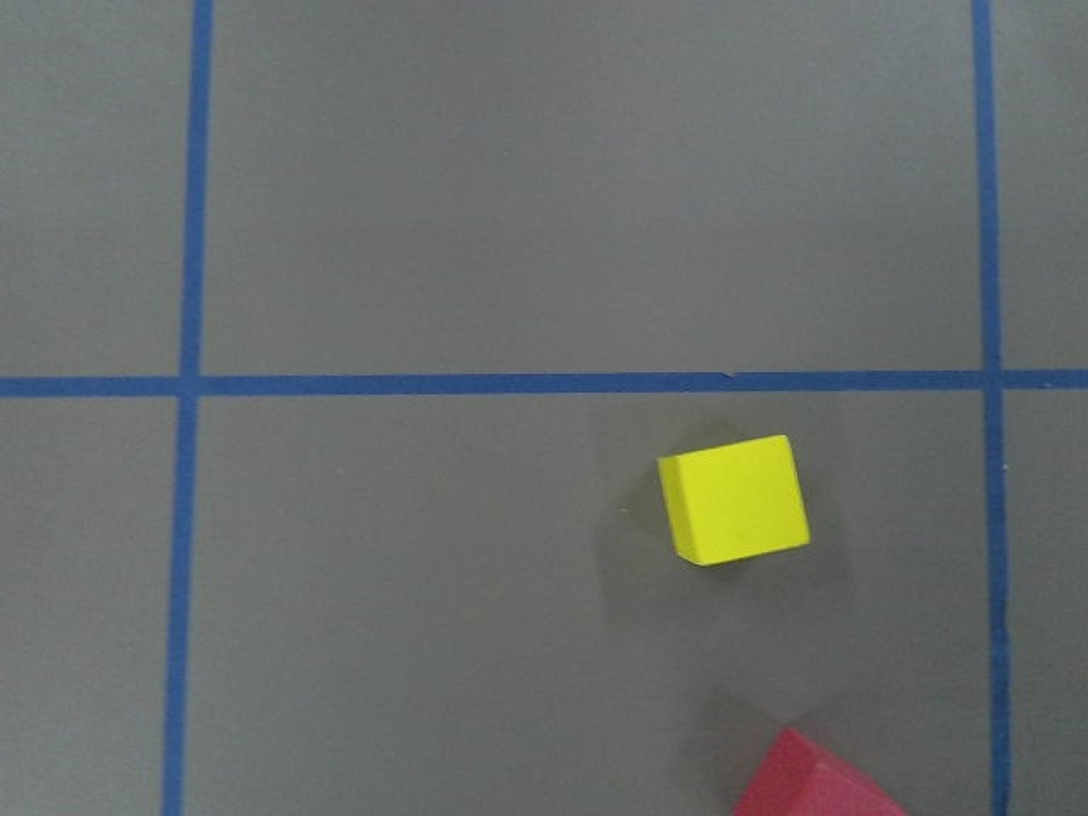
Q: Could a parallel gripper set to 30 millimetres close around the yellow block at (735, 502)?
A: No.
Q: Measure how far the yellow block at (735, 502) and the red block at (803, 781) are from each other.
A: 125 millimetres.
